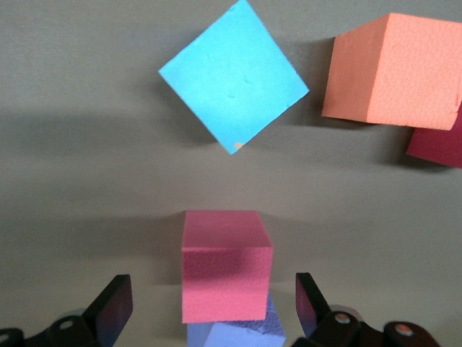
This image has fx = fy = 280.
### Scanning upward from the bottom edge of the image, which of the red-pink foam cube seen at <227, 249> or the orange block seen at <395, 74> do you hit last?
the orange block

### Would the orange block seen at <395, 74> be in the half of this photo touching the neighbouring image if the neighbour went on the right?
yes

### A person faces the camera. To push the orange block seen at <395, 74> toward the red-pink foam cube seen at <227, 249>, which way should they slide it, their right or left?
right

